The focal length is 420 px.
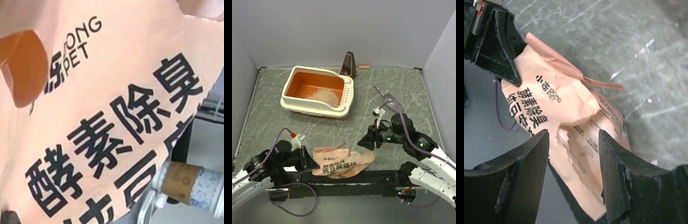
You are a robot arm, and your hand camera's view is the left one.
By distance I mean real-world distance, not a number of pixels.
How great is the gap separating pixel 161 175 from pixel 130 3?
695 mm

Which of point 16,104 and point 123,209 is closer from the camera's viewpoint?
point 16,104

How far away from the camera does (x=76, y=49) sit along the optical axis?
175 millimetres

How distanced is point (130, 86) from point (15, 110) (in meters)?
0.072

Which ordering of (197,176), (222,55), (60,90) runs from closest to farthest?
(60,90) < (222,55) < (197,176)

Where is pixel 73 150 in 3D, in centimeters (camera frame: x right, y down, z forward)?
(-1.5, 1.5, 16.8)

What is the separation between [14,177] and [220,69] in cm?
12.0

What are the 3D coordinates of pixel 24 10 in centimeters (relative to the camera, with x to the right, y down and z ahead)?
(-2.5, -2.9, 11.9)

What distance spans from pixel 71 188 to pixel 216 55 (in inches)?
3.98

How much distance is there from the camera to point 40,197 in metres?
0.153

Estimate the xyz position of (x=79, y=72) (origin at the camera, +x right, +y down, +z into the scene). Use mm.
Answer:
(-13, -16, 175)

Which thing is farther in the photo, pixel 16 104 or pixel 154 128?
pixel 154 128

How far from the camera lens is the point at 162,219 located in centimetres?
112.7

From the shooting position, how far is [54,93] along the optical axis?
0.537 ft

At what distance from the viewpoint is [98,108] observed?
18.0 centimetres

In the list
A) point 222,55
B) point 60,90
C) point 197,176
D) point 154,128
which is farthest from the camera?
point 197,176

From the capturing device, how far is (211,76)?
0.214 m

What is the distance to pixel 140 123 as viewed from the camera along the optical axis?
18.8 cm

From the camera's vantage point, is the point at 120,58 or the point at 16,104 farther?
the point at 120,58

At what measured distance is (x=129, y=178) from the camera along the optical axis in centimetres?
17.7

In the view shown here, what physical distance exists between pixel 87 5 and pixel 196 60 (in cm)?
6.1

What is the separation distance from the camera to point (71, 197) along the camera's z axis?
16.0cm

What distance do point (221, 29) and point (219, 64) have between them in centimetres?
1.8
